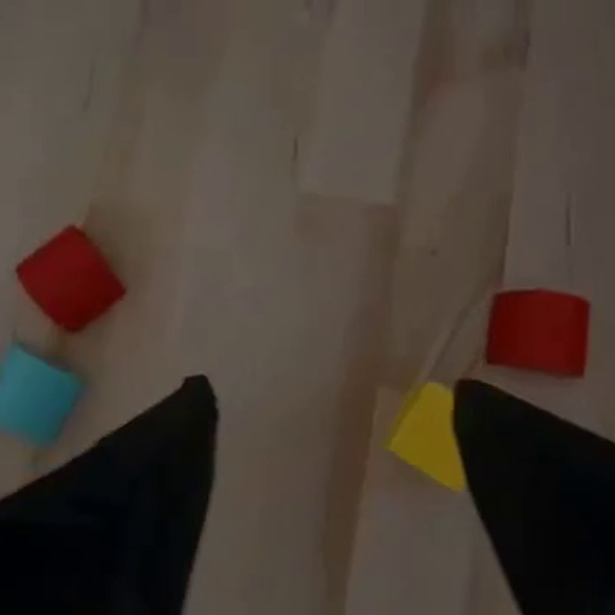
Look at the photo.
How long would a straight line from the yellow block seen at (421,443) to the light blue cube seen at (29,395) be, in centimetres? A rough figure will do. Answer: approx. 15 cm
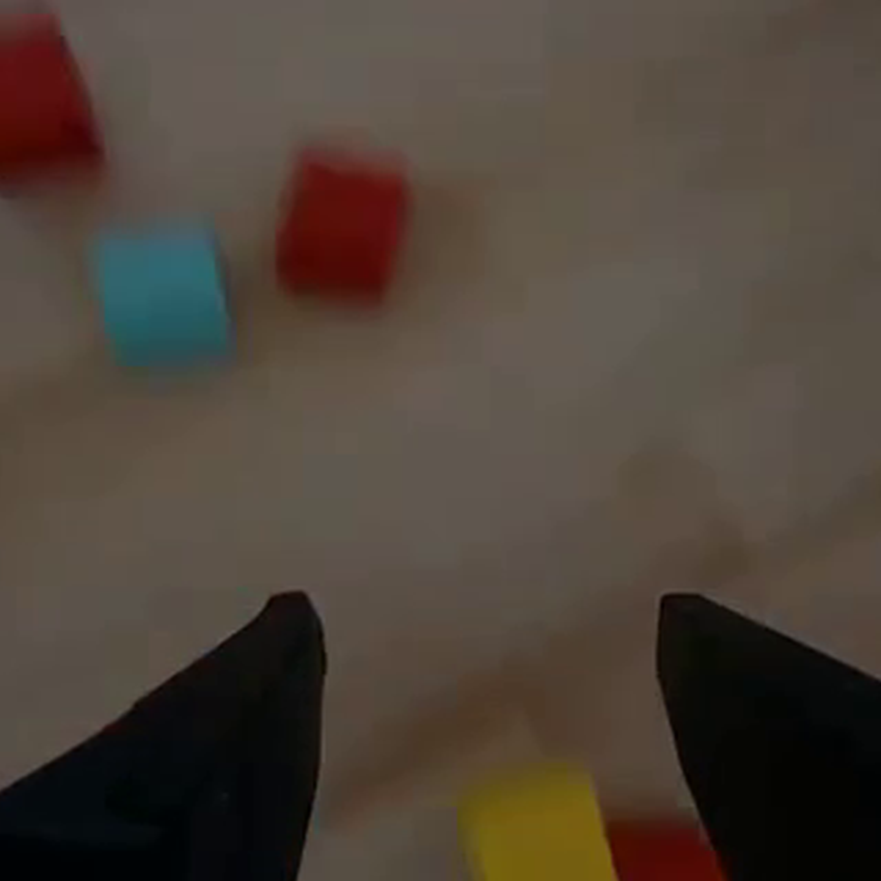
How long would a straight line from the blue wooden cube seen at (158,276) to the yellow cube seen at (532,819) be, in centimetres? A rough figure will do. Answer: approx. 16 cm
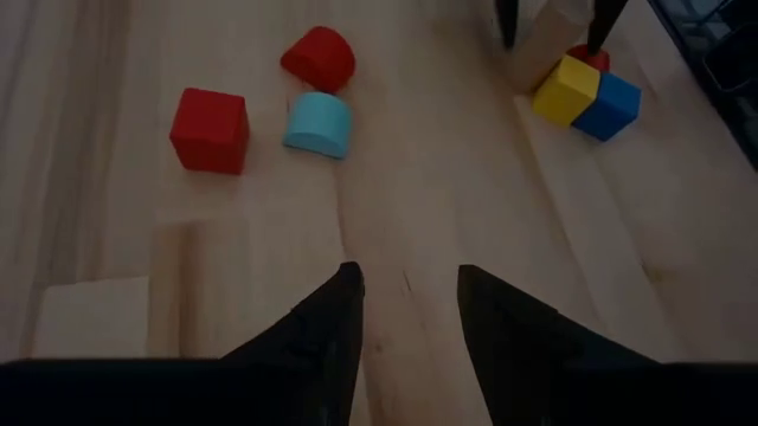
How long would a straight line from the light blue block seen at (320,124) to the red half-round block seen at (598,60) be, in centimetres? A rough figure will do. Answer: approx. 22 cm
